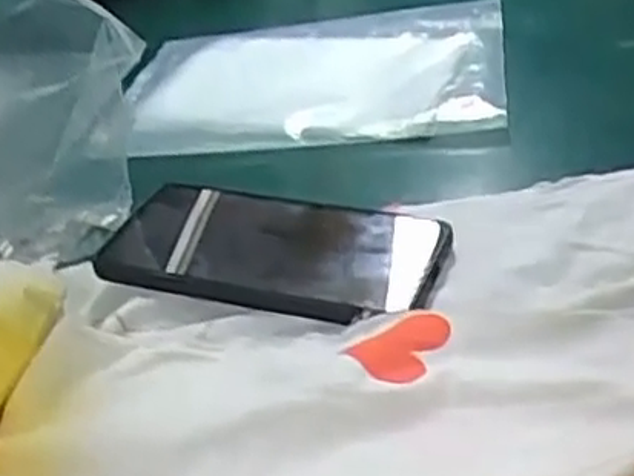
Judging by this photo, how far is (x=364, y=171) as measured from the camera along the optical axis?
587 millimetres

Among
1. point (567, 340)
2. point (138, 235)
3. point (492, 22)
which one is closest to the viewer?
point (567, 340)

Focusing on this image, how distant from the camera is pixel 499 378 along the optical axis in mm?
387

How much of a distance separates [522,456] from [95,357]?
7.45 inches

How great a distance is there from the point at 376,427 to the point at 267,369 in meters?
0.061

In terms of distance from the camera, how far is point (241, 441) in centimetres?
38.0

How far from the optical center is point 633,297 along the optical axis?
417 mm

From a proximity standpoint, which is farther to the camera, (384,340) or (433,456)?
(384,340)

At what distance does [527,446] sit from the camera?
14.19 inches

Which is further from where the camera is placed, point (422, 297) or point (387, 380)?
point (422, 297)

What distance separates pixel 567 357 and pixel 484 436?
5.2 cm

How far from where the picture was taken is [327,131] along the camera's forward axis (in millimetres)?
590

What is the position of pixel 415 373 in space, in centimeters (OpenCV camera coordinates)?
(4.0, 5.5, 39.8)

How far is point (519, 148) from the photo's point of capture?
55.9 cm

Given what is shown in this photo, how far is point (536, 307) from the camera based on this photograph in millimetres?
422

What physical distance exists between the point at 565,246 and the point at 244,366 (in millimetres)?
159

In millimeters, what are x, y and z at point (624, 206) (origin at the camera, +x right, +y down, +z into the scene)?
(150, -15, 478)

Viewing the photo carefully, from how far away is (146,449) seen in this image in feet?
1.258

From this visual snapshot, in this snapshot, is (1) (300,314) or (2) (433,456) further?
(1) (300,314)

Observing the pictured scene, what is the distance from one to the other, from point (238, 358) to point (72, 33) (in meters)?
0.160

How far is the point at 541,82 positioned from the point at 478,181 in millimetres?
98

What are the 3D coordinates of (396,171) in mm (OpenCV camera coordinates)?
(47, -39, 583)

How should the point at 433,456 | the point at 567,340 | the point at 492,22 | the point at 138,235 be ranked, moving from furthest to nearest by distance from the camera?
the point at 492,22 → the point at 138,235 → the point at 567,340 → the point at 433,456
